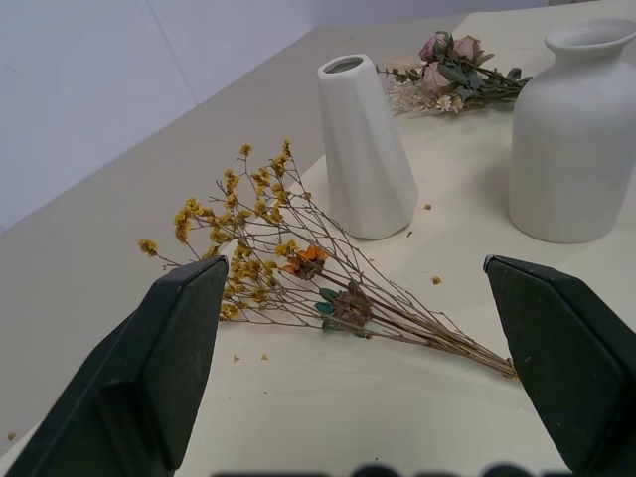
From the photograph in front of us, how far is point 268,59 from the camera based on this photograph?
876 millimetres

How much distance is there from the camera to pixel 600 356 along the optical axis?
63 mm

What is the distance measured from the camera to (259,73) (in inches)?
31.57

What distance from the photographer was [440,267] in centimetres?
29.6

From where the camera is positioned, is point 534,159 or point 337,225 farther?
point 337,225

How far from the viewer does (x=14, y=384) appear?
324 millimetres

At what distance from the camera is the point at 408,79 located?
1.741 ft

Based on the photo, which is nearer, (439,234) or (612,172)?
(612,172)

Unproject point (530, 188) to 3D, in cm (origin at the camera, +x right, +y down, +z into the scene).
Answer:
(15.0, -3.7, 27.3)

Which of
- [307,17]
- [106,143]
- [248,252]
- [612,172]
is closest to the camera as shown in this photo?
[612,172]

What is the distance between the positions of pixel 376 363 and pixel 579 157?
0.184 m

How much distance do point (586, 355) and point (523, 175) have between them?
24.1 centimetres

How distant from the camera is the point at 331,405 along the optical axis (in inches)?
9.52

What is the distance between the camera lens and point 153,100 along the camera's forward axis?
701 millimetres

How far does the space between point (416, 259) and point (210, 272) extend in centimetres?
24.1

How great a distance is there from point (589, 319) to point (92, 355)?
8.5 cm

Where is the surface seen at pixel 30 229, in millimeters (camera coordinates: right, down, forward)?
(-399, -16, 531)

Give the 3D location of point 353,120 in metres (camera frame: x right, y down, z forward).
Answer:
(0.027, -0.093, 0.302)

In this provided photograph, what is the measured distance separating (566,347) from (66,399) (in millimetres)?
86

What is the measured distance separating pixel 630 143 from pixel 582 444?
0.240 m

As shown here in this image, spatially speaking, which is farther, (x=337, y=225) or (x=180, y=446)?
(x=337, y=225)

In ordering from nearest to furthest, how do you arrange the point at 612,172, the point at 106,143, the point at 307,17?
the point at 612,172
the point at 106,143
the point at 307,17

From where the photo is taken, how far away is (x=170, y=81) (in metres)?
0.720
